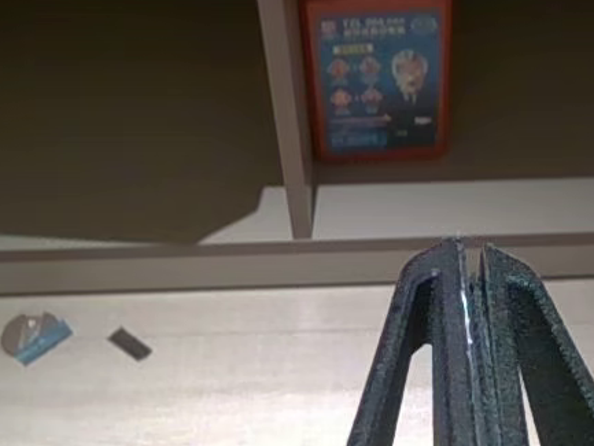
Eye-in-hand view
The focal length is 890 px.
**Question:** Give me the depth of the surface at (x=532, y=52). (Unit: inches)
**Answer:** The surface at (x=532, y=52) sits about 40.4 in away.

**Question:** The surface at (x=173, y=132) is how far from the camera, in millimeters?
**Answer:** The depth is 987 mm.

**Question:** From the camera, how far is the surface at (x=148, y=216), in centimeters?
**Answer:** Roughly 91.0 cm.

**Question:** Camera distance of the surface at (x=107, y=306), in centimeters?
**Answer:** About 93.2 cm from the camera.

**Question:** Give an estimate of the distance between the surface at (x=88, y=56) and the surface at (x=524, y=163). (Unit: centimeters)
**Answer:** Best guess: 51.6 cm.

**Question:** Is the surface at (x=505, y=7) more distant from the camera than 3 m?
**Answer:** No.

